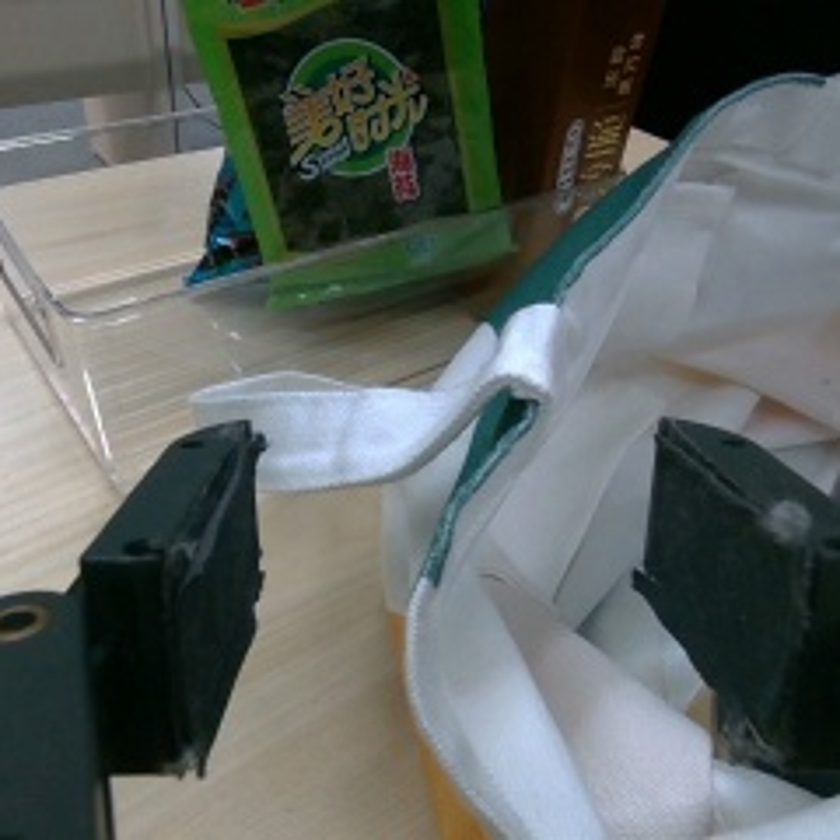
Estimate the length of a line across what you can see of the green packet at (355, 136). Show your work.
True size ≈ 10.8 cm
Edge pixels: (233, 155), (489, 116)
Apparent size = √((489 − 233)² + (155 − 116)²) = 259 px
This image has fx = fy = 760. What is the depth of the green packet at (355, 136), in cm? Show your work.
Depth = focal length × true size / apparent size = 760 × 10.8 / 259 = 31.7 cm
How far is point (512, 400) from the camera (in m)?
0.15
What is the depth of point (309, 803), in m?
0.20
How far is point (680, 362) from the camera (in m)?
0.30
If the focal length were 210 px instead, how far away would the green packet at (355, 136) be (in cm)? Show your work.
Depth = focal length × true size / apparent size = 210 × 10.8 / 259 = 8.8 cm
